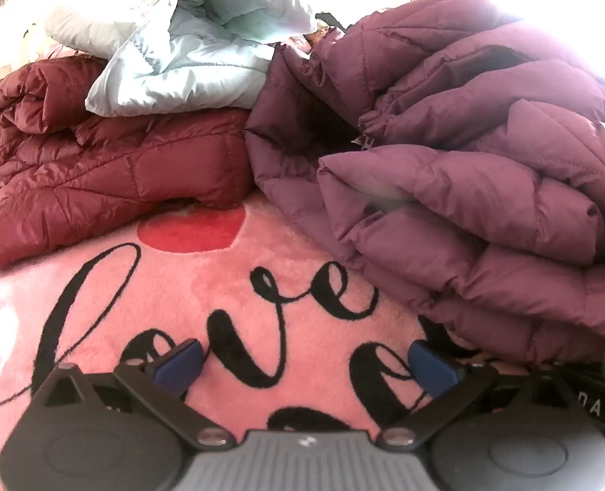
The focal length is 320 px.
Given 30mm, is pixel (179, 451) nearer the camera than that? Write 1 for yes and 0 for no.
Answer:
0
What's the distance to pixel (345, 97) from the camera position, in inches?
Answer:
8.4in
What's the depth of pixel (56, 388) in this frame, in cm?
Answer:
6.5cm
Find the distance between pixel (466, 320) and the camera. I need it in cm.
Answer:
12.3cm
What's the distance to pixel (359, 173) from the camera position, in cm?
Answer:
14.0cm
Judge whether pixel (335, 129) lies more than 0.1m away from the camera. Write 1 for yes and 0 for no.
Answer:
1
